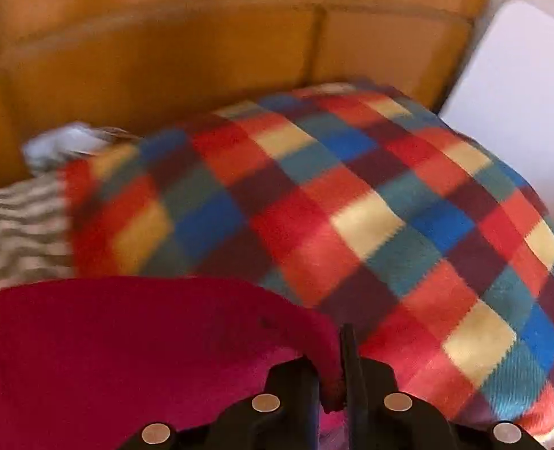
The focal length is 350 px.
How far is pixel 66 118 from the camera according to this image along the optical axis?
0.349 m

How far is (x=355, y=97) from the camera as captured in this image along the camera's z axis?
36.3 cm

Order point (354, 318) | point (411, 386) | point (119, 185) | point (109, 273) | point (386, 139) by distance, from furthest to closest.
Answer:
point (386, 139) > point (119, 185) > point (109, 273) > point (354, 318) > point (411, 386)

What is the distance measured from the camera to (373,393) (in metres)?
0.077

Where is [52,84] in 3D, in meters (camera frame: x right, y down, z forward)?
(-0.254, -0.156, 0.309)

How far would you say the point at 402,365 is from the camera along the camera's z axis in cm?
16.5

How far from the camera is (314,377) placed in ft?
0.291

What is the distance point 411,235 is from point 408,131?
0.131 meters

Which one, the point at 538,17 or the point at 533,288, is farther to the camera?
the point at 538,17

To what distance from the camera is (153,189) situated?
0.244 m

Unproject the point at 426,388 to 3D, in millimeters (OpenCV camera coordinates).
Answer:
(76, 85, 157)

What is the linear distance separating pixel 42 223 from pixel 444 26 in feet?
2.196

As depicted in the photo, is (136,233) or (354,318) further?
(136,233)

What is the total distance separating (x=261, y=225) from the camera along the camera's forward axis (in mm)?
220

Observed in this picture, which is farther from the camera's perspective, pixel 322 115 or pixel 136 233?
pixel 322 115

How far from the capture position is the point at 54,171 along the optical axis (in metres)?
0.288

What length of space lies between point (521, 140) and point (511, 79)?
126 mm

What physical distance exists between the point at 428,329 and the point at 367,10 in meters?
0.455

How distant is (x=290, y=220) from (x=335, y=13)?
35.4 cm

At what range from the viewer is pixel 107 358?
14.5 cm

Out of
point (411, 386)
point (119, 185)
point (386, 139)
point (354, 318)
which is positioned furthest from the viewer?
point (386, 139)

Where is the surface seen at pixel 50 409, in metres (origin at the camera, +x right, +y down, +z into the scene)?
(-0.120, 0.089, 0.133)

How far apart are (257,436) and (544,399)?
7.60 inches
